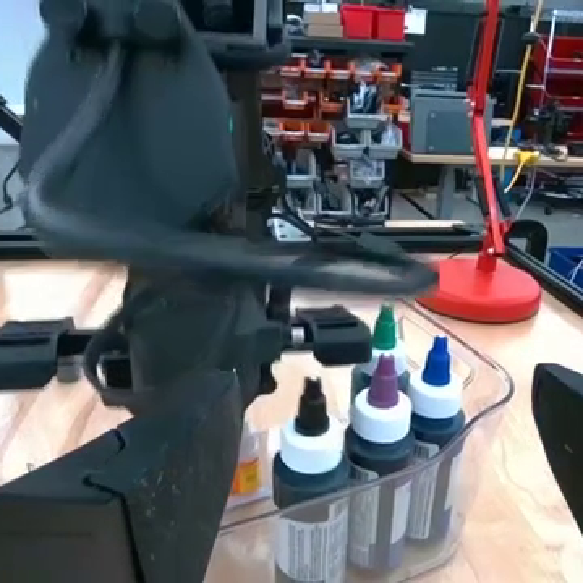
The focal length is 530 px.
Looking through the camera, which side of the small blue-tipped bottle at 436,387 does the small dark bottle at 310,463 sit on, left or right? -> left
If the robot clears objects from left to right in the image, which does it pick first, the small blue-tipped bottle at 436,387 or the small dark bottle at 310,463? -> the small dark bottle
